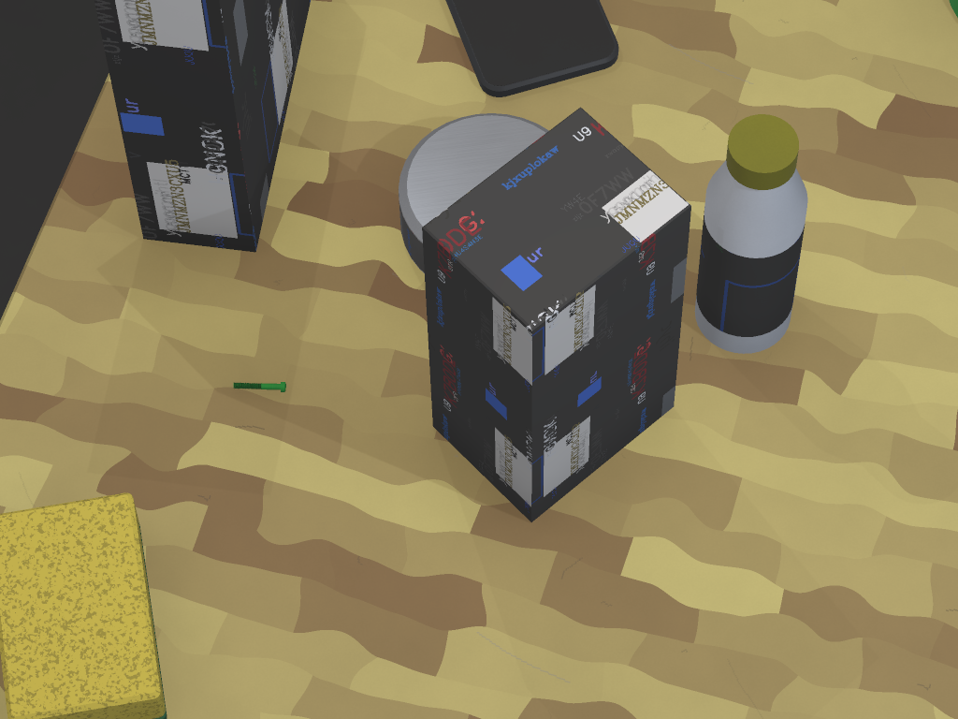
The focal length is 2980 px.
* **the bolt at pixel (261, 386) observed depth:** 1.35m
* **depth at the bottle at pixel (751, 238):** 1.28m
* **distance between the point at (110, 457) and the point at (758, 40):** 0.38m
* **the box at pixel (555, 312) z-depth:** 1.18m
* **the point at (415, 303) depth estimate:** 1.38m
